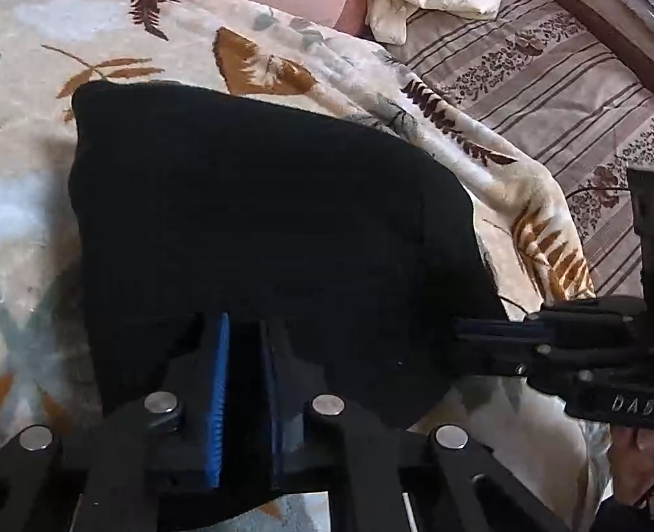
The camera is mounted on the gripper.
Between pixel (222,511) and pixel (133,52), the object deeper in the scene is pixel (133,52).
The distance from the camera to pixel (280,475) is 6.8cm.
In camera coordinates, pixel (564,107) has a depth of 49.4cm.
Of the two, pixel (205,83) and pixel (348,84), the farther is pixel (348,84).
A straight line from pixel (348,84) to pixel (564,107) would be 35.5cm long.
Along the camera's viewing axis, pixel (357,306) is 16.5cm out.
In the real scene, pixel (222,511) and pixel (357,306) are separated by 9.4cm, point to point.
